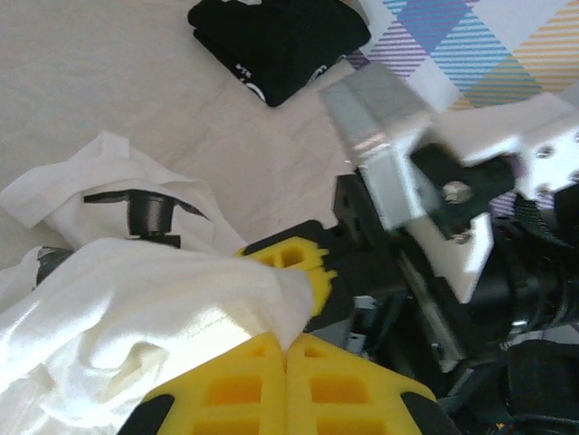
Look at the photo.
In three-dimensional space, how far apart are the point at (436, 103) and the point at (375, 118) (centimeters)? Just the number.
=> 60.5
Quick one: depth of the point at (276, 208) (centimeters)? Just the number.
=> 44.8
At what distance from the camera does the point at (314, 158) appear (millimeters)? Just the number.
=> 507
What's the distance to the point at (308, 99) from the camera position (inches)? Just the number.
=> 21.8
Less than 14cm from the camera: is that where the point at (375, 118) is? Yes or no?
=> yes
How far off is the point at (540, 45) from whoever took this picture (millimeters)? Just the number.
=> 498
